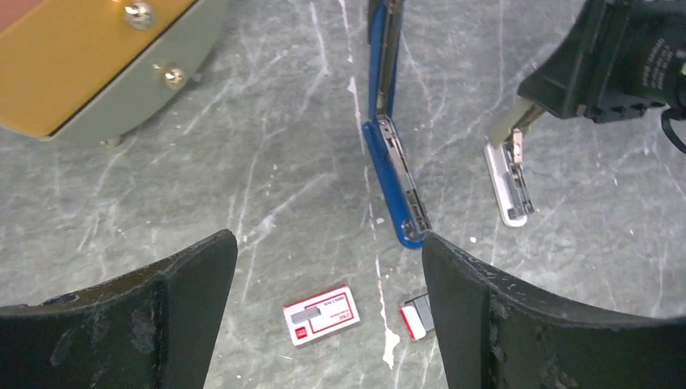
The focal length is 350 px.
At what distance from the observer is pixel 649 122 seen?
1.610 ft

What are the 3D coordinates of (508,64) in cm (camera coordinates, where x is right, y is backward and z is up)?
(22.5, -47.0, 17.9)

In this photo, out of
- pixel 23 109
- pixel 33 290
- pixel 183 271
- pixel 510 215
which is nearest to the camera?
pixel 183 271

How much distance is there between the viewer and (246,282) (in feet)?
1.148

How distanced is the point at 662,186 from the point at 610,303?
18.9 cm

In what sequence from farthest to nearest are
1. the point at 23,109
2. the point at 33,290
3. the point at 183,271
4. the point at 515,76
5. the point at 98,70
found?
the point at 515,76 > the point at 33,290 > the point at 98,70 > the point at 23,109 > the point at 183,271

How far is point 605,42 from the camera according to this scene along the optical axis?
0.251m

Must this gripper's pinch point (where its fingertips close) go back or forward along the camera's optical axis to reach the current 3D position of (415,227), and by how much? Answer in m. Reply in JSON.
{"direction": "forward", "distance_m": 0.215}

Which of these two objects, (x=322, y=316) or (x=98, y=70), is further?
(x=322, y=316)

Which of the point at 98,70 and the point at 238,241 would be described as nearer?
the point at 98,70

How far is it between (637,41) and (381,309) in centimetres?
30.7

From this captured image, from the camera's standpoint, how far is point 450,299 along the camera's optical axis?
109mm

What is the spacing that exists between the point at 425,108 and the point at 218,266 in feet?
1.195

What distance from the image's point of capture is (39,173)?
0.339 metres

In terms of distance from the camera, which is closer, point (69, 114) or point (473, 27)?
point (69, 114)

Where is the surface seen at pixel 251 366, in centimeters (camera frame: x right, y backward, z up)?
(-8.7, -33.4, -16.3)

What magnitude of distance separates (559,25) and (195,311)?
0.606 m

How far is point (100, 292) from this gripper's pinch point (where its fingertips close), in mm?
85

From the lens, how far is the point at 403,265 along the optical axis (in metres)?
0.382

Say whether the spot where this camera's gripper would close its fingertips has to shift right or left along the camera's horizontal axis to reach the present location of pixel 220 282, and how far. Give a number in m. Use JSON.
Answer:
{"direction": "left", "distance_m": 0.039}

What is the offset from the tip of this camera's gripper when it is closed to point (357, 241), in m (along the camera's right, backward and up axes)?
(0.023, -0.230, -0.031)

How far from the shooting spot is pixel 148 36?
0.278m

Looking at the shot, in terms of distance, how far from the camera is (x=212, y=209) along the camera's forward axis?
36.0cm

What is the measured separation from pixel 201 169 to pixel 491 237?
0.335m

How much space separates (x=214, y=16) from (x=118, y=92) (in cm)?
11.8

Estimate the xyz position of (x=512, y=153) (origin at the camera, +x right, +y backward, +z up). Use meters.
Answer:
(0.196, -0.400, 0.049)

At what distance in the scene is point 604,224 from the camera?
17.30 inches
